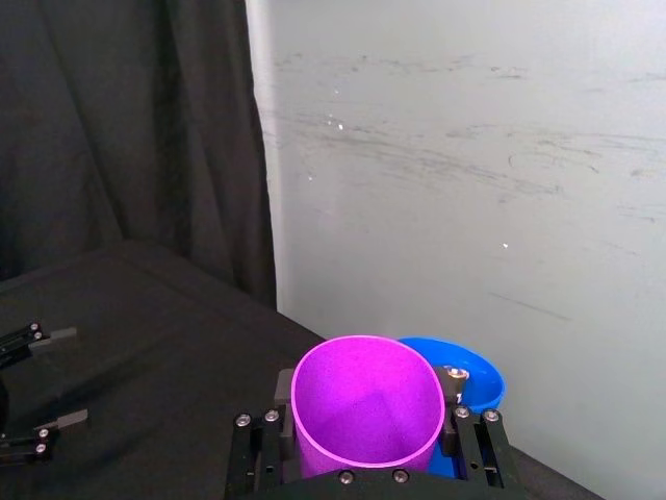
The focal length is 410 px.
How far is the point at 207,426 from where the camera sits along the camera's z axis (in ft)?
1.300

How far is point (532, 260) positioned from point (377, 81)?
1.190ft

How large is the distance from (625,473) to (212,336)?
2.134ft

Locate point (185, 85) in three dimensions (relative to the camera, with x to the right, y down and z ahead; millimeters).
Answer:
(-265, -298, 738)

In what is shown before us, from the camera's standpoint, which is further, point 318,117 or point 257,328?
point 318,117

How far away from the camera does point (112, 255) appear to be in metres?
0.717

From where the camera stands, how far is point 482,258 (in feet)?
2.114

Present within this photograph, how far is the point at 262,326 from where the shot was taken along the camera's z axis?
530 mm

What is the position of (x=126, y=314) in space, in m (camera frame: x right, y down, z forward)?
(-0.285, 0.088, 0.565)

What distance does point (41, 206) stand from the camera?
66.1 centimetres

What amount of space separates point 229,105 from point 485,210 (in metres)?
0.504

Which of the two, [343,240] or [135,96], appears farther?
[343,240]

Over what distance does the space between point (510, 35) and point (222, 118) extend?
51.6cm

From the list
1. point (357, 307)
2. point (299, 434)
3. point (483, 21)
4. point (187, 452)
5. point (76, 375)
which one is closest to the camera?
point (299, 434)

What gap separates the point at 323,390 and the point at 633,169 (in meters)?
0.491

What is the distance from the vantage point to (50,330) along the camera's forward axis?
0.534m

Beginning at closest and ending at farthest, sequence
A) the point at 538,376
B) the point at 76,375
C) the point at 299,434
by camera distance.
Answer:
the point at 299,434 < the point at 76,375 < the point at 538,376

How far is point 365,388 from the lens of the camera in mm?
166

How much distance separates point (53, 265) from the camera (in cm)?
69.2

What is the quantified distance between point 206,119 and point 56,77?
242mm

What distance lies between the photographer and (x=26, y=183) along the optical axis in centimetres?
63.7

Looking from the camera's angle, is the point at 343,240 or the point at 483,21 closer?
the point at 483,21

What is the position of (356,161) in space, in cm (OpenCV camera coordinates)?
(4.4, -16.0, 74.0)
